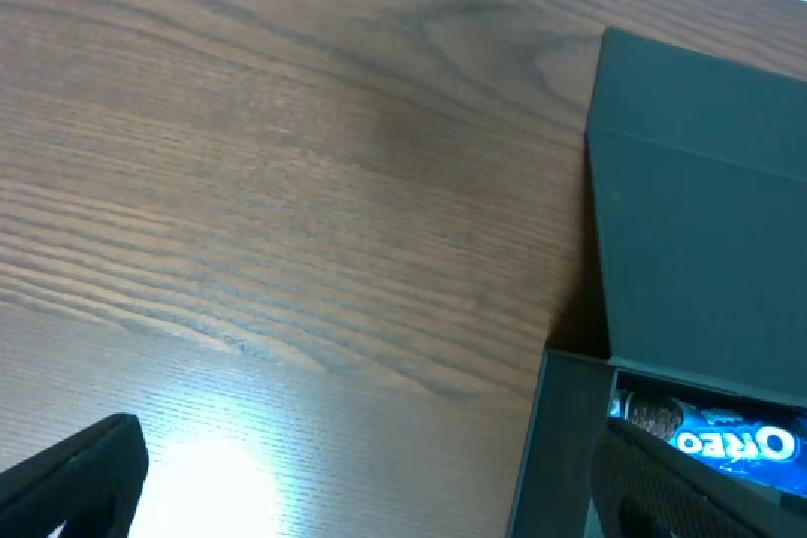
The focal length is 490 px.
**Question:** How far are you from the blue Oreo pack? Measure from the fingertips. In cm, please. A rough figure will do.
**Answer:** 35 cm, roughly.

